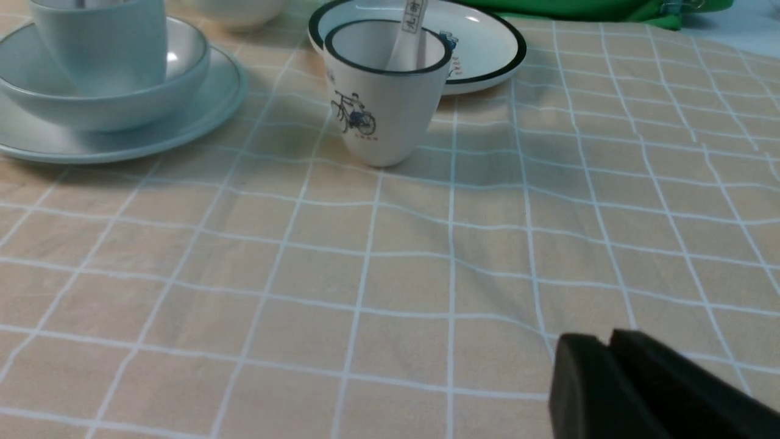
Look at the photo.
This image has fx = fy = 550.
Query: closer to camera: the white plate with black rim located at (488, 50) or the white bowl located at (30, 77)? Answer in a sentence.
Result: From the camera's viewpoint, the closer of the white plate with black rim located at (488, 50) and the white bowl located at (30, 77) is the white bowl.
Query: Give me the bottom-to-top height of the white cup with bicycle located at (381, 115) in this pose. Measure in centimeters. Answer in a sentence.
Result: The white cup with bicycle located at (381, 115) rises 8cm from the work surface.
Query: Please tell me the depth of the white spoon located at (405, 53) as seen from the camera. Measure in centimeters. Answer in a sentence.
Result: Measured from the camera, the white spoon located at (405, 53) is 36cm away.
